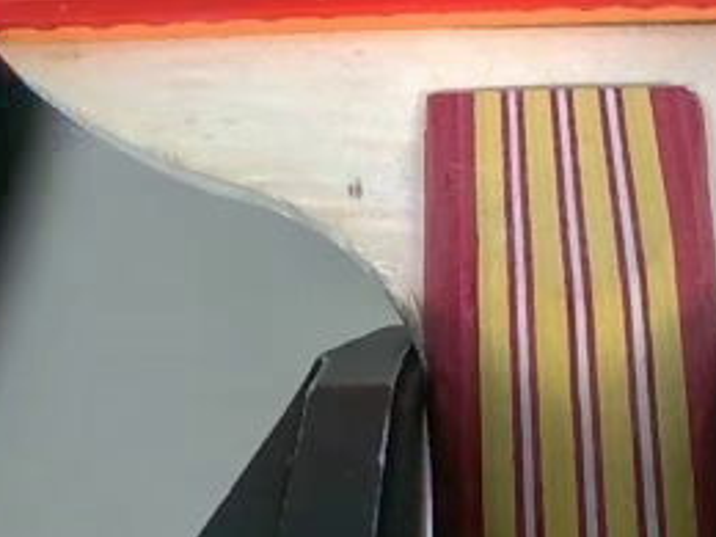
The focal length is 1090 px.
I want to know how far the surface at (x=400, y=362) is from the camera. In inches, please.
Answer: 3.4
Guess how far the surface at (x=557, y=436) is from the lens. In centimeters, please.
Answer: 8.1
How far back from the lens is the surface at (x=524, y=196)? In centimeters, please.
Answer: 9.1
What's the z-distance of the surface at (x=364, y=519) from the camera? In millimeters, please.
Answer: 67
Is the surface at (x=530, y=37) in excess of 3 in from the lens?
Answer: Yep
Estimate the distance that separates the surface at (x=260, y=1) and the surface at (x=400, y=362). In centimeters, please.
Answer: 4.0
